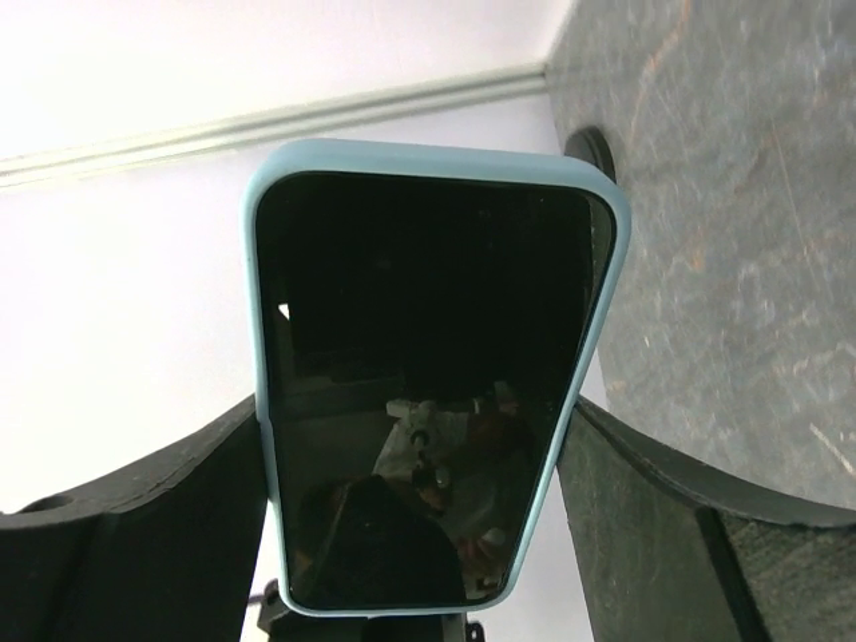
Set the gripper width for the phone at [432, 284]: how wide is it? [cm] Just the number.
7.2
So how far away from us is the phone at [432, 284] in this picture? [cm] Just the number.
10.2
